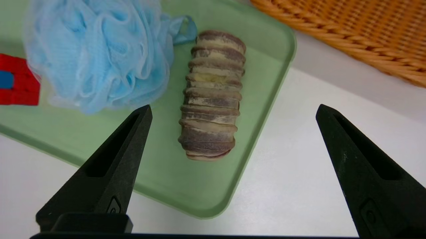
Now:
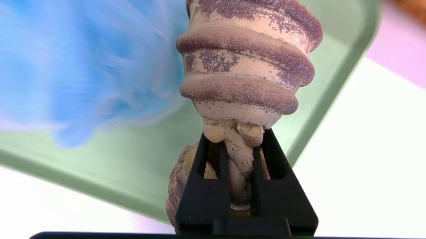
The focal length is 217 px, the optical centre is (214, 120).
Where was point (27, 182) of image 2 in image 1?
[53, 167]
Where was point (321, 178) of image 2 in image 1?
[279, 163]
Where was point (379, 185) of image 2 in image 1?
[330, 170]
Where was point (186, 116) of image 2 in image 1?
[171, 113]
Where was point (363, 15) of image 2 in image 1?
[288, 41]
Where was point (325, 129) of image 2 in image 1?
[276, 123]
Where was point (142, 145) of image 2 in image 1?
hidden
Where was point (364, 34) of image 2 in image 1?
[291, 53]
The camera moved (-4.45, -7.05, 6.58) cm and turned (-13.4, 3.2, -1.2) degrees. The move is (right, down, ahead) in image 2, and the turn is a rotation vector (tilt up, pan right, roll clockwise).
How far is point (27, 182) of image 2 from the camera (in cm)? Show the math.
In image 1: (53, 167)
Lens distortion: small
With the camera's turn undone = (53, 167) rotated by (13.4, -3.2, 1.2) degrees = (37, 113)
Parallax in y = 113 - 182 = -69 px
Pixels from centre = 113 - 120 = -7 px
Depth = (focal length * move down - pixels from centre * move ahead) / parallax = (217 * (-7.05) - (-7) * 6.58) / (-69) = (-1529.85 - (-46.06)) / (-69) = -1483.79 / (-69) = 21.5 cm
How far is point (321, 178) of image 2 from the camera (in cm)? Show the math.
In image 1: (279, 163)
Lens distortion: small
With the camera's turn undone = (279, 163) rotated by (13.4, -3.2, 1.2) degrees = (265, 113)
Parallax in y = 113 - 178 = -65 px
Pixels from centre = 113 - 120 = -7 px
Depth = (focal length * move down - pixels from centre * move ahead) / parallax = (217 * (-7.05) - (-7) * 6.58) / (-65) = (-1529.85 - (-46.06)) / (-65) = -1483.79 / (-65) = 22.8 cm
